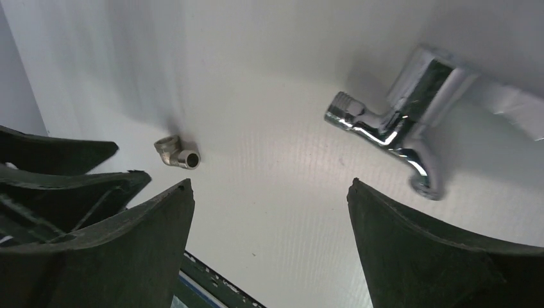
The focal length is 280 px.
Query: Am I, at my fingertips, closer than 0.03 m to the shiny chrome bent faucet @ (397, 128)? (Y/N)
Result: N
